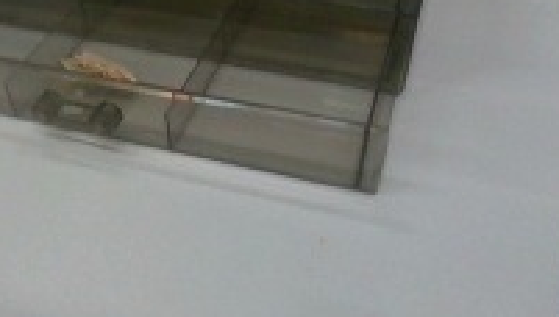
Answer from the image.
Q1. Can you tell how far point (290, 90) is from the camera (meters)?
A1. The depth of point (290, 90) is 0.267m.

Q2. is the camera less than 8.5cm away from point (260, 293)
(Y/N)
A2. N

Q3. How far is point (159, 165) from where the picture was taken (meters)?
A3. The z-distance from the camera to point (159, 165) is 0.228m.

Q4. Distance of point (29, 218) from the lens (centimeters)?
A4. The camera is separated from point (29, 218) by 20.4cm.

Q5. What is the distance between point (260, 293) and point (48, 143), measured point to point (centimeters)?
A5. The vector from point (260, 293) to point (48, 143) has a length of 11.0cm.

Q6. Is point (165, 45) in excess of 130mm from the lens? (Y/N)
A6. Y

